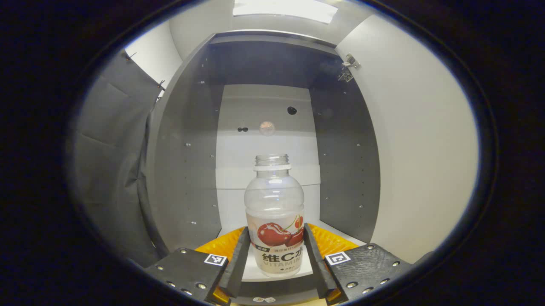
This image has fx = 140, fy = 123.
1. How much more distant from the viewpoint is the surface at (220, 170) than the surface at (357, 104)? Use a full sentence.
The depth of the surface at (220, 170) exceeds that of the surface at (357, 104) by 6.4 inches.
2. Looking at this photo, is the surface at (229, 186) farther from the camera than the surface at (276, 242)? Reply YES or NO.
YES
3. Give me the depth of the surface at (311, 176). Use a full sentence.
The camera depth at the surface at (311, 176) is 18.7 inches.
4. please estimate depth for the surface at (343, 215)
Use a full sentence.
The surface at (343, 215) has a depth from the camera of 12.3 inches.
